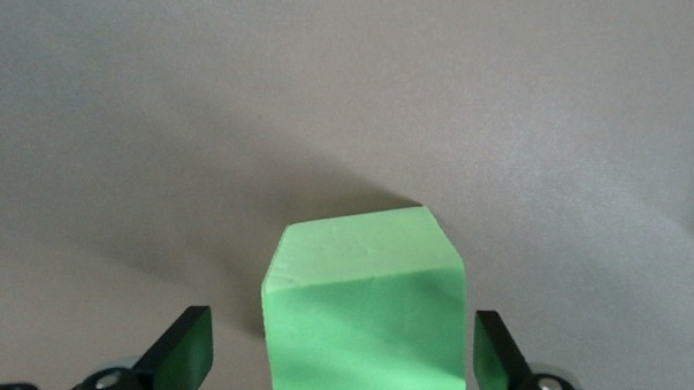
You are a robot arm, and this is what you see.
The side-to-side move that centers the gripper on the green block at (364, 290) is 0.008 m to the right.
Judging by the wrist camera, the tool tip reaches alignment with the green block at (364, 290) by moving up.
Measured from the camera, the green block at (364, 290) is 0.122 m away.
